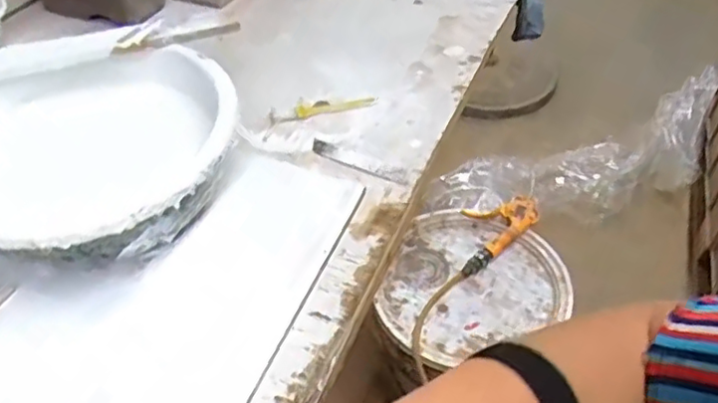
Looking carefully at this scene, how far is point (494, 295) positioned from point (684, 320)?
671 millimetres

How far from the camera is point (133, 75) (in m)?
0.540

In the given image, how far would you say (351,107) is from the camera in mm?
634

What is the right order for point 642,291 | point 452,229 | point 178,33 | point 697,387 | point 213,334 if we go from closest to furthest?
point 697,387
point 213,334
point 178,33
point 452,229
point 642,291

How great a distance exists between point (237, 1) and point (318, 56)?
18.4 cm

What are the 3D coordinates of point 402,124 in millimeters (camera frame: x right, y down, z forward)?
(42, -73, 610)

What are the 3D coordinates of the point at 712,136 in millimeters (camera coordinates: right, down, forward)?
(855, -156, 1495)

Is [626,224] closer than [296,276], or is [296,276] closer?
[296,276]

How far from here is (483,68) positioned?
1.608 metres

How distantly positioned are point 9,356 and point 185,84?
24.4cm

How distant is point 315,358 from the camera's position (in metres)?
0.438

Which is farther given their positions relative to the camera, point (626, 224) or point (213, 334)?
point (626, 224)

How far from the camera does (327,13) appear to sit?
77.7 cm

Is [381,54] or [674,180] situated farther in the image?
[674,180]

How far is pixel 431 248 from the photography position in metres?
1.024

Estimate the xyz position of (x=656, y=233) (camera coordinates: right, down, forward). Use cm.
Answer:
(67.7, 7.3, 141.4)

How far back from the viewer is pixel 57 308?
1.515 ft

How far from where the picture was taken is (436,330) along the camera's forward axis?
0.916 m

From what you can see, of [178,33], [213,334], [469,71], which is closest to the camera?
[213,334]

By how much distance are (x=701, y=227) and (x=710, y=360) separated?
3.997 ft

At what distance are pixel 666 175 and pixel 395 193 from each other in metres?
1.175

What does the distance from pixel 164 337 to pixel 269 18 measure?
0.460m

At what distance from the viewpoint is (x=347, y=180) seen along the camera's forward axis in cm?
54.5
